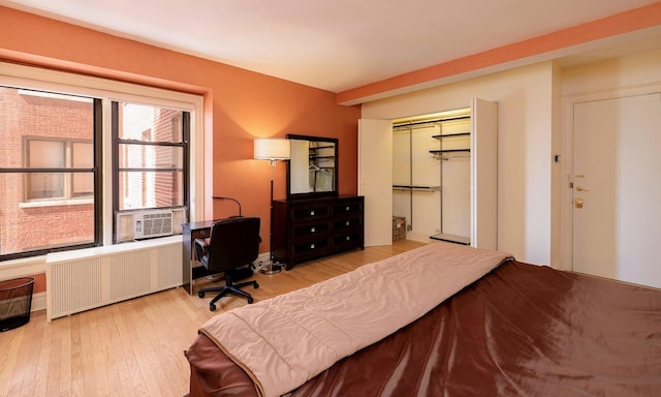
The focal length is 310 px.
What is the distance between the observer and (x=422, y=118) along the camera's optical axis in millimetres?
5453

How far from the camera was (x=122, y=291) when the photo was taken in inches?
117

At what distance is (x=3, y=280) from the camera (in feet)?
8.72

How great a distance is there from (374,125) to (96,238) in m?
3.96

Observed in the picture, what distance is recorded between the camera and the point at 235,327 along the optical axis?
1191 mm

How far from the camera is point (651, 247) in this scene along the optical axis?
10.8 feet

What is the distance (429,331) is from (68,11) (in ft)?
11.4

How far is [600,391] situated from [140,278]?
3.44 metres

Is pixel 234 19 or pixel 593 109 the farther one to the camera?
pixel 593 109

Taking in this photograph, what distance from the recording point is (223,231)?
9.23ft

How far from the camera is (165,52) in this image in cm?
327

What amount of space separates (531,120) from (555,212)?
3.61 feet

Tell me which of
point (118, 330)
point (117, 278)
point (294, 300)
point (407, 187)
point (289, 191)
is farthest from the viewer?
point (407, 187)

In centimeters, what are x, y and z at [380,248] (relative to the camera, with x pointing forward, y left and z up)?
(502, -80, -80)

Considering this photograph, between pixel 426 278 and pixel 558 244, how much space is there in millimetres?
3026

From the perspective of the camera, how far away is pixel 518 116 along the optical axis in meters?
3.72

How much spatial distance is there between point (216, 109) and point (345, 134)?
7.32 feet

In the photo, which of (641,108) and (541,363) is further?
(641,108)

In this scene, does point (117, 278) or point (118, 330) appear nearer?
point (118, 330)

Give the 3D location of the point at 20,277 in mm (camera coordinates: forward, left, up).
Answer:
(2736, 2711, -690)

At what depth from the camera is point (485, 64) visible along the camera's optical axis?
340 centimetres

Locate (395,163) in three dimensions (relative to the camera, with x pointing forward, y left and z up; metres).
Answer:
(6.11, -1.26, 0.67)

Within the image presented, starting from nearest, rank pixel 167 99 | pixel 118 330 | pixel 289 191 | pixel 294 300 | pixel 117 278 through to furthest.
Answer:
1. pixel 294 300
2. pixel 118 330
3. pixel 117 278
4. pixel 167 99
5. pixel 289 191
